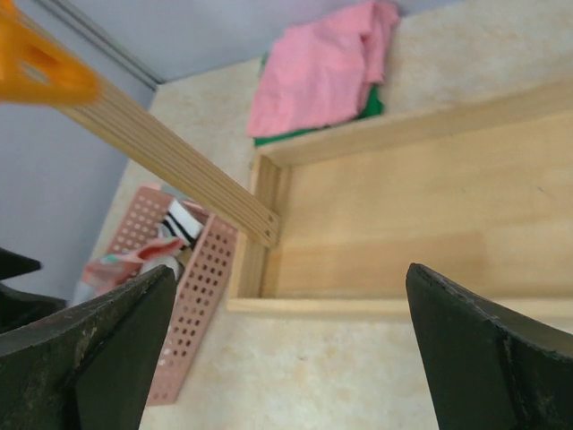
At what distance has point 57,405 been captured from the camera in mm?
77

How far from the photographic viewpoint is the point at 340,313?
0.408 metres

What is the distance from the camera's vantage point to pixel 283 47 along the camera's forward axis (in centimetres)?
65.4

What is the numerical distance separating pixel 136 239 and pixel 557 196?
597 mm

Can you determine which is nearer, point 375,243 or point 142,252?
point 375,243

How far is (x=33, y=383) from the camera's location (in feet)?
0.228

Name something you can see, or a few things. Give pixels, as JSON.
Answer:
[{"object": "orange clip", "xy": [2, 63]}]

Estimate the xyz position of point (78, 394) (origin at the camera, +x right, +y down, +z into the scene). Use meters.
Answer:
(-0.044, 0.038, 0.083)

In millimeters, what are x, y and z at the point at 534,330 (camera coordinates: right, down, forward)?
(55, 25, 82)

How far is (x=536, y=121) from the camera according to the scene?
403 mm

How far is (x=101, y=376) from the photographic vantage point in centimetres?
9.3

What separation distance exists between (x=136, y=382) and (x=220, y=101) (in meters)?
0.706

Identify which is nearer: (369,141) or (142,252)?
(369,141)

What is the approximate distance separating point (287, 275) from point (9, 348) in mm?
443

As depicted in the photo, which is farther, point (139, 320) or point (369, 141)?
point (369, 141)

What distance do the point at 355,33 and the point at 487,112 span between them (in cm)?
23.6

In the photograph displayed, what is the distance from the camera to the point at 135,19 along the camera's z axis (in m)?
0.776

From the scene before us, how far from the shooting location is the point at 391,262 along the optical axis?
0.436m
